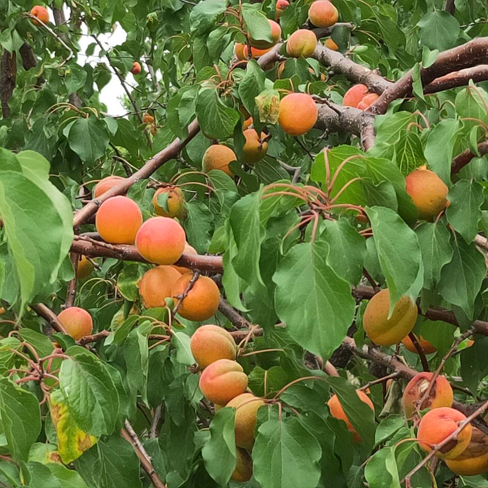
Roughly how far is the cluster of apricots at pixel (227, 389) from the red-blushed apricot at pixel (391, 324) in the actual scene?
144 mm.
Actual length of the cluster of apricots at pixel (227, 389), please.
133 mm.
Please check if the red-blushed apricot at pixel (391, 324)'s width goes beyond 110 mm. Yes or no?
No.
